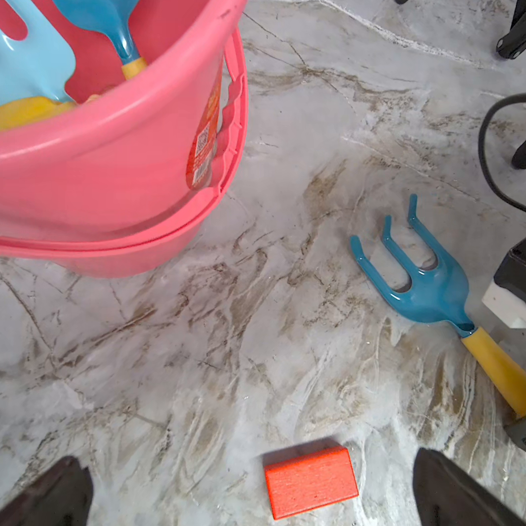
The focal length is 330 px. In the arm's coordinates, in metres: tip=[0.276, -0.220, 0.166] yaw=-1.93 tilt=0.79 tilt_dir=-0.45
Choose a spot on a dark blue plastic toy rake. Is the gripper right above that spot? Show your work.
Dark blue plastic toy rake: pixel (426, 291)
Where the gripper would land: (233, 428)
Offset right in the picture ≈ 0.156 m
Offset up in the picture ≈ 0.096 m
Picture right, in the arm's axes = (cos(yaw), sin(yaw)) = (cos(-1.93), sin(-1.93)) = (-0.352, -0.936)
Picture up, in the arm's axes = (-sin(yaw), cos(yaw)) = (0.936, -0.352)
Move = offset right * picture right + offset up * picture up = 0.156 * (-0.352, -0.936) + 0.096 * (0.936, -0.352) = (0.035, -0.180) m
Goal = tip + move = (0.276, -0.220) + (0.035, -0.180) = (0.311, -0.400) m
Distance to move = sqrt(0.035^2 + (-0.180)^2) = 0.183 m
Lined up (within 0.02 m)? 0.183 >= 0.02, so no
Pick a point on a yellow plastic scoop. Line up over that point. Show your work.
Yellow plastic scoop: pixel (12, 115)
Where the gripper would land: (233, 428)
Offset right in the picture ≈ -0.113 m
Offset up in the picture ≈ 0.140 m
Picture right, in the arm's axes = (cos(yaw), sin(yaw)) = (cos(-1.93), sin(-1.93)) = (-0.352, -0.936)
Picture up, in the arm's axes = (-sin(yaw), cos(yaw)) = (0.936, -0.352)
Move = offset right * picture right + offset up * picture up = -0.113 * (-0.352, -0.936) + 0.140 * (0.936, -0.352) = (0.171, 0.056) m
Goal = tip + move = (0.276, -0.220) + (0.171, 0.056) = (0.447, -0.164) m
Distance to move = sqrt(0.171^2 + 0.056^2) = 0.180 m
Lined up to begin with (within 0.02 m)? 0.180 >= 0.02, so no
